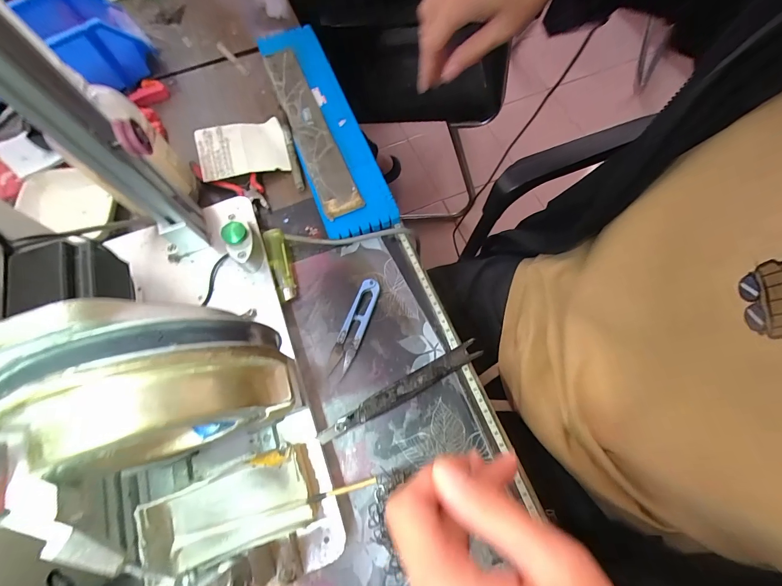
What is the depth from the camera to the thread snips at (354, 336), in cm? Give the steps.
Opposite edges: (375, 279), (332, 381)
Real size across the view: about 10.8 cm
Apparent size = sqrt((375 - 332)^2 + (381 - 279)^2) = 111 px
Focal length: about 340 px
Depth = focal length * real size / apparent size = 340 * 10.8 / 111 = 33.1 cm
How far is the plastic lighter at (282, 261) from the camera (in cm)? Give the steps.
Opposite edges: (271, 228), (290, 300)
Real size across the view: about 7.7 cm
Apparent size = sqrt((290 - 271)^2 + (300 - 228)^2) = 74 px
Depth = focal length * real size / apparent size = 340 * 7.7 / 74 = 35.4 cm
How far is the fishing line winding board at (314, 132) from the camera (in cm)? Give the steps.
Opposite edges: (293, 28), (370, 232)
Real size across the view: about 26.5 cm
Apparent size = sqrt((370 - 293)^2 + (232 - 28)^2) = 218 px
Depth = focal length * real size / apparent size = 340 * 26.5 / 218 = 41.3 cm
